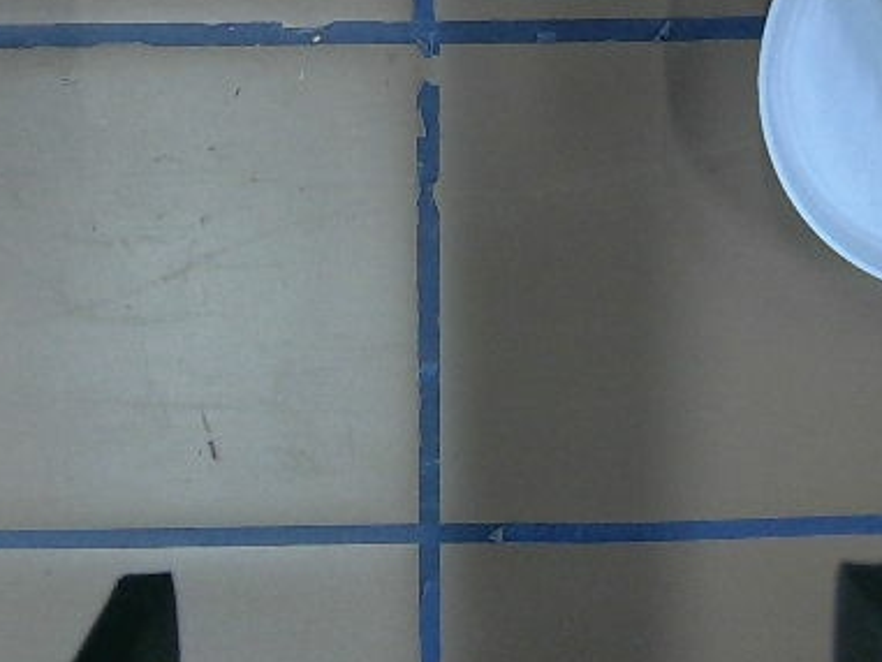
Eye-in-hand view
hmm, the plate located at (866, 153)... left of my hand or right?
right

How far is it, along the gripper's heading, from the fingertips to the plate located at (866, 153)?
~0.330 metres

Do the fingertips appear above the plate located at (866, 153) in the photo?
no

